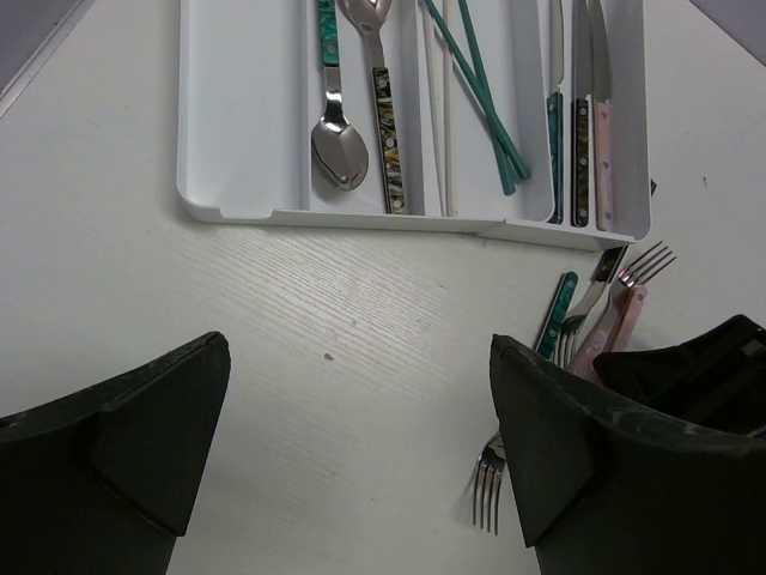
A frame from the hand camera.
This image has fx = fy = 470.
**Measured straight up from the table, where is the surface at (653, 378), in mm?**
It's 72 mm up.

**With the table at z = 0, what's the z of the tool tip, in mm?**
I'd estimate 181 mm.

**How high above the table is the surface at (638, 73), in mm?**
It's 37 mm up.

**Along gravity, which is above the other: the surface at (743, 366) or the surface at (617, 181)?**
It's the surface at (743, 366).

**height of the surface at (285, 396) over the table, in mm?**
Its height is 0 mm.

